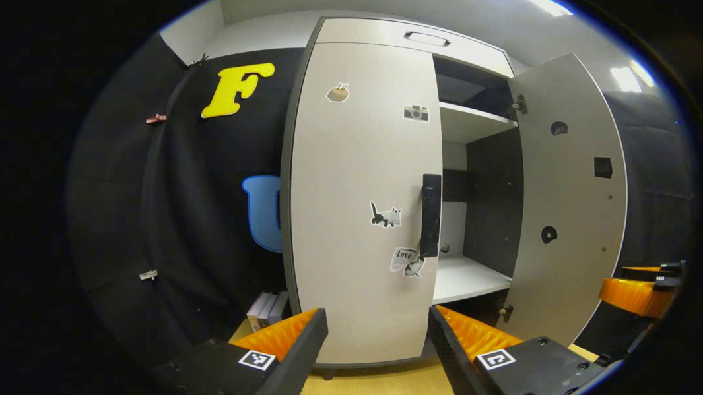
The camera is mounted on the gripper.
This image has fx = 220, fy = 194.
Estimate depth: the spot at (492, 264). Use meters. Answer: 0.489
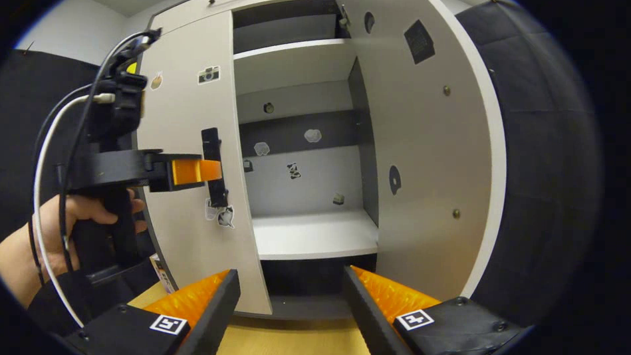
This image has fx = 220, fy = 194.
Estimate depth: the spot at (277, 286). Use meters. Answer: 0.565
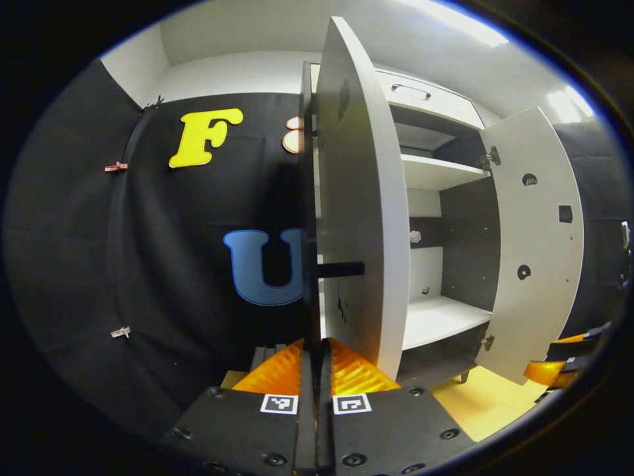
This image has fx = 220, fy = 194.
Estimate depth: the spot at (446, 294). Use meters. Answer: 0.614
